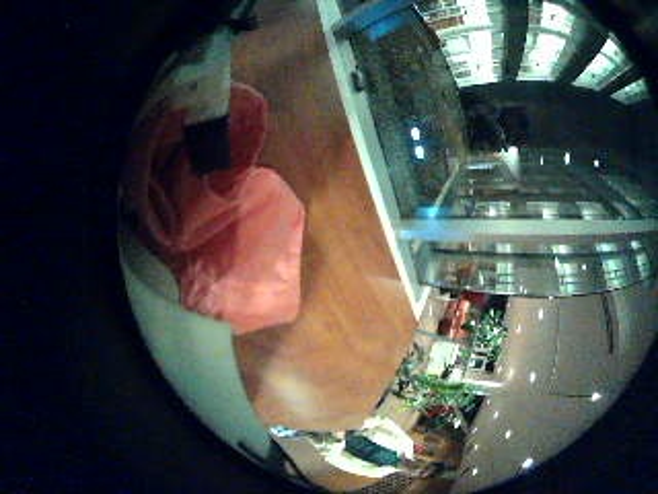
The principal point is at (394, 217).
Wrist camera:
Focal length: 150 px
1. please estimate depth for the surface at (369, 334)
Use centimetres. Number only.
37.5
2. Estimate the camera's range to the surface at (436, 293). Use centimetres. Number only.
356.8
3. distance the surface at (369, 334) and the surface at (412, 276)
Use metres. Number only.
0.884
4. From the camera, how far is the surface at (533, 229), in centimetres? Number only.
59.4
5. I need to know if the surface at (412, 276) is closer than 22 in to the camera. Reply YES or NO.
NO.
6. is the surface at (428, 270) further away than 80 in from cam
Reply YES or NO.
NO.
